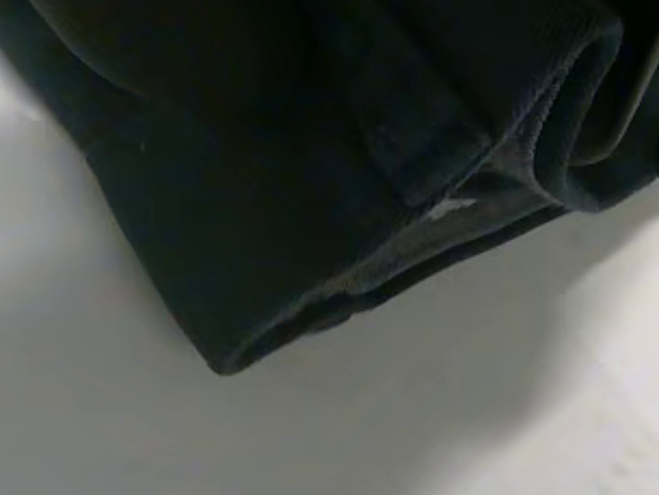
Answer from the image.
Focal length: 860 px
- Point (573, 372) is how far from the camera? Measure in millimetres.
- 158 millimetres
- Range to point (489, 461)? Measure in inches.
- 5.4 inches
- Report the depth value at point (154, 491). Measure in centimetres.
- 11.5 centimetres
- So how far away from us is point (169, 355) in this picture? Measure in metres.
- 0.126 metres
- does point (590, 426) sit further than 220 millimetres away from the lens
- no
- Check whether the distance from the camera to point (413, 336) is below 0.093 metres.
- no
